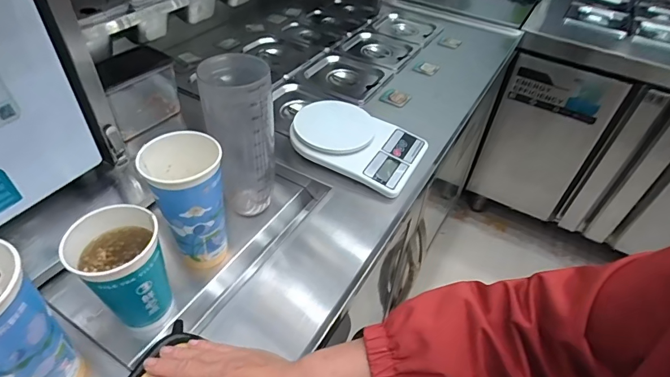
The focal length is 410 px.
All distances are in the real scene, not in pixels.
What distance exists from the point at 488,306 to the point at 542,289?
0.166 ft

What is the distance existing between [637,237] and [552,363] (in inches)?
46.58

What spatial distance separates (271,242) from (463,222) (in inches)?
38.45

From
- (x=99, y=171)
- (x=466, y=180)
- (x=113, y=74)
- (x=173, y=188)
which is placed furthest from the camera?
(x=466, y=180)

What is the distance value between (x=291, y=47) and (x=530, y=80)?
2.153 ft

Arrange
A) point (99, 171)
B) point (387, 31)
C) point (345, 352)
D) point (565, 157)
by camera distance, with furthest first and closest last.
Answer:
point (565, 157) → point (387, 31) → point (99, 171) → point (345, 352)

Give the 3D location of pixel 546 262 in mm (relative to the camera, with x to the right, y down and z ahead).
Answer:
(742, 260, 1422)

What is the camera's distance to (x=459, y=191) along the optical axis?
1.404 metres

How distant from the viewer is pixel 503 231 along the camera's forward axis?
59.24 inches

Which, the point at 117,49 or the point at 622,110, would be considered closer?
the point at 117,49

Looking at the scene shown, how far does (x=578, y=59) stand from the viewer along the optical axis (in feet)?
3.319

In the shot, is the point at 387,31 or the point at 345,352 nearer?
the point at 345,352

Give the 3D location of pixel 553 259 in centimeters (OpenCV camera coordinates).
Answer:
(77.1, 25.0, 143.0)

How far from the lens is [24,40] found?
449mm

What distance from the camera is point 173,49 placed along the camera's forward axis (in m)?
1.009

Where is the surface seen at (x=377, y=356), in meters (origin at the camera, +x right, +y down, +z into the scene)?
(0.038, 0.149, 0.358)

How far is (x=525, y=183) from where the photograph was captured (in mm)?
1306

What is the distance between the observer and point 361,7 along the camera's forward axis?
1106mm

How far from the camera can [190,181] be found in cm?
42.2

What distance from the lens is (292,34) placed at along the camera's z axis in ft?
3.165

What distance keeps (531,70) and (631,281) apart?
92.8 cm

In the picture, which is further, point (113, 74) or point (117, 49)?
point (113, 74)

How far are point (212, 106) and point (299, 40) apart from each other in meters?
0.540
